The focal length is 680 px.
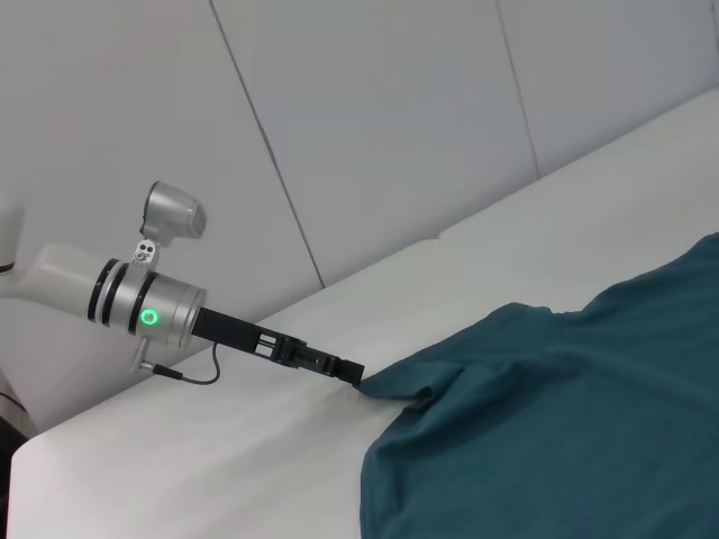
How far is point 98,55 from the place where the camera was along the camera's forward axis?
0.79 m

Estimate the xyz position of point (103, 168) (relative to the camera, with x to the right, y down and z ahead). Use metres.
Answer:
(-0.313, -0.123, 0.820)

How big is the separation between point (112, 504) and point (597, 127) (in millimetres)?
891

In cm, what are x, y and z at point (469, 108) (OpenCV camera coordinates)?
(15.1, -24.0, 100.2)

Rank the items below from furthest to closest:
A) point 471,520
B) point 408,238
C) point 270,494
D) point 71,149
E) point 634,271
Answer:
point 408,238 → point 71,149 → point 634,271 → point 270,494 → point 471,520

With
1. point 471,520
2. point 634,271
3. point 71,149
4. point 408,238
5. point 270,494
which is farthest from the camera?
point 408,238

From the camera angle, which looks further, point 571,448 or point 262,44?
point 262,44

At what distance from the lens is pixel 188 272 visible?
0.89 m

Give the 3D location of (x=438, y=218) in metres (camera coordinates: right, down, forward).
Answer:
(0.110, -0.081, 1.022)

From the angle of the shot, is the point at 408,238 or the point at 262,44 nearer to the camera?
the point at 262,44

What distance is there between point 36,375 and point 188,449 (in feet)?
0.96

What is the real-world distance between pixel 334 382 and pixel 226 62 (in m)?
0.43

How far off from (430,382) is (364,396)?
88 millimetres

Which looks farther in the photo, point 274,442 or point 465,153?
point 465,153

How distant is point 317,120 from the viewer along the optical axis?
35.91 inches

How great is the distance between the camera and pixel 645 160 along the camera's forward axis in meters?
0.97

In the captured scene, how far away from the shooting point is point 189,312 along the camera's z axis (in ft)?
1.79

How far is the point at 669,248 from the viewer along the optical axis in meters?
0.70

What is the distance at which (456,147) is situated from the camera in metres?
1.01

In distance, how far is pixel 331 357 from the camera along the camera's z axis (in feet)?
1.98

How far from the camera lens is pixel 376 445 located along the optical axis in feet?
1.73

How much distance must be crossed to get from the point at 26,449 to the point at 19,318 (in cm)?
15.6

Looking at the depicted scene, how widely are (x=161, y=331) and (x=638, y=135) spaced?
852mm
